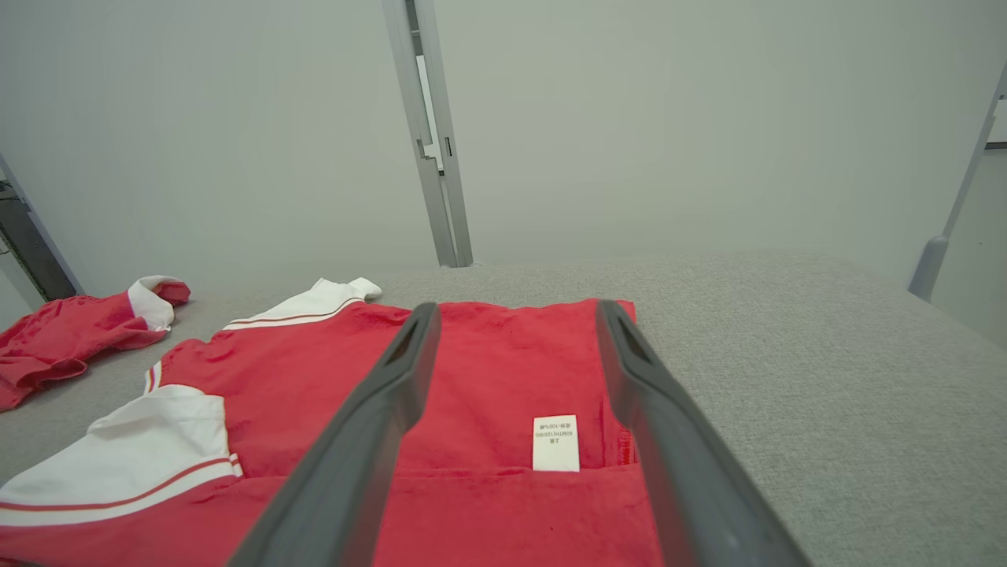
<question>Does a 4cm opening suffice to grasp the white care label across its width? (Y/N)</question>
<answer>Y</answer>
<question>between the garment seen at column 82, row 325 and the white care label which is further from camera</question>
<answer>The garment</answer>
